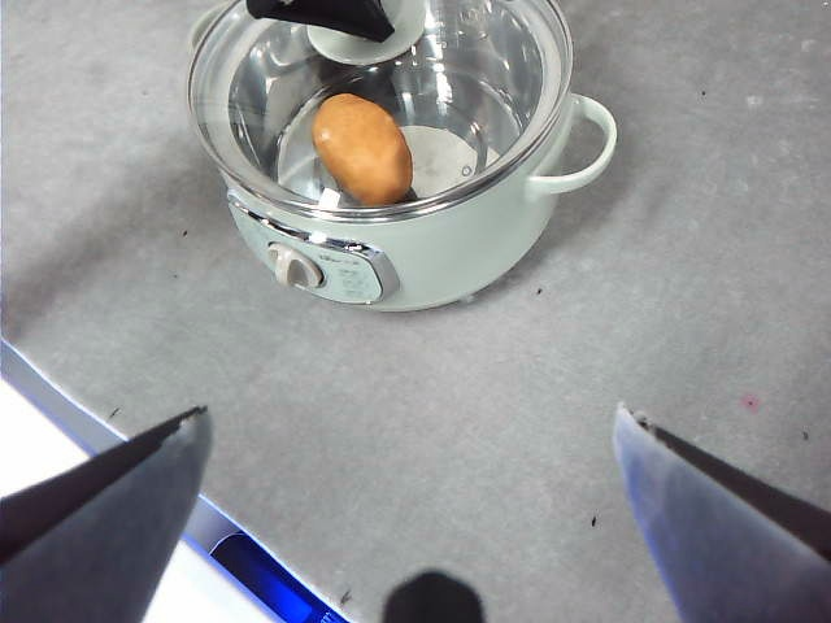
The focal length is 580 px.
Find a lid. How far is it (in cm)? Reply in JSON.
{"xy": [474, 94], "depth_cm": 46.5}
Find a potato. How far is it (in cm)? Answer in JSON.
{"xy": [361, 148], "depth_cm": 38.1}
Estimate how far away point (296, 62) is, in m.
0.45
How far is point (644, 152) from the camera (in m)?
0.49
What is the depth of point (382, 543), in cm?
37.8
